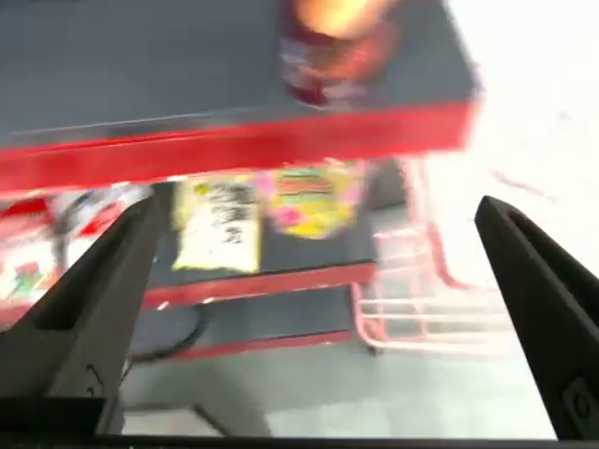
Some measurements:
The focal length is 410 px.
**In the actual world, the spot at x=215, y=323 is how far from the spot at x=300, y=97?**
Around 86.2 cm, point to point.

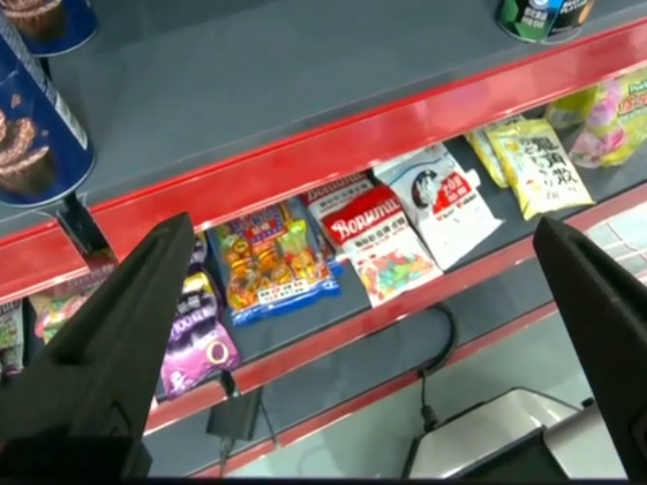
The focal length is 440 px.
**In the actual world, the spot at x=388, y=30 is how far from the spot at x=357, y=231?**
Around 37.6 cm, point to point.

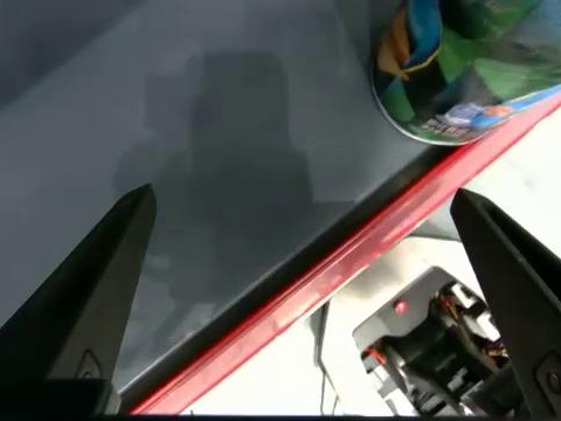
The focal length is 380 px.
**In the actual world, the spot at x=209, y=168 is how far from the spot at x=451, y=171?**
Around 11.4 cm, point to point.

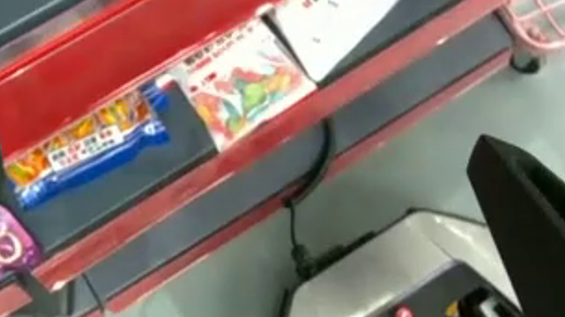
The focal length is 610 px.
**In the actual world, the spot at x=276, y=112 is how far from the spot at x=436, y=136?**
Around 64.3 cm, point to point.

